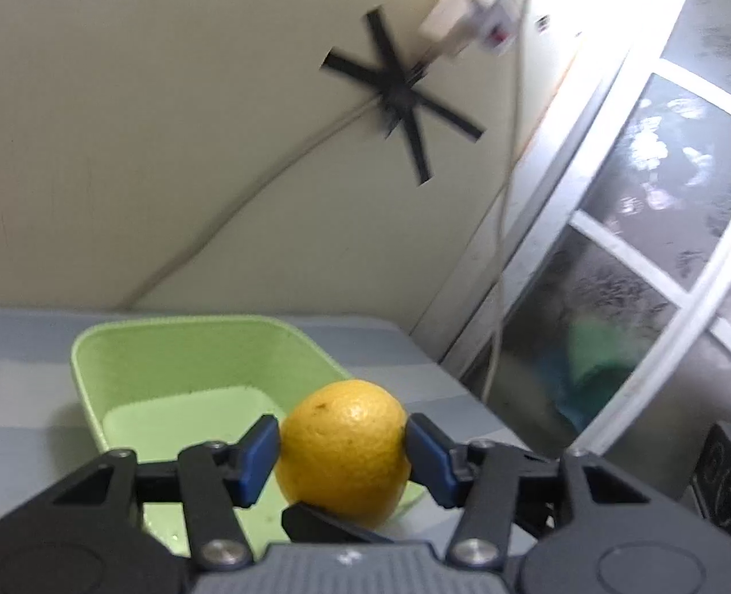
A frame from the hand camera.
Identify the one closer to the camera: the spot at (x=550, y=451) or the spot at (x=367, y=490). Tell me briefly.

The nearer one is the spot at (x=367, y=490).

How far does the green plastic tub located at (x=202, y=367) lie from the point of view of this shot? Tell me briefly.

The camera is 277 mm from the green plastic tub located at (x=202, y=367).

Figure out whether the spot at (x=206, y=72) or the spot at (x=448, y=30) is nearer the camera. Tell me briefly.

The spot at (x=206, y=72) sits closer.

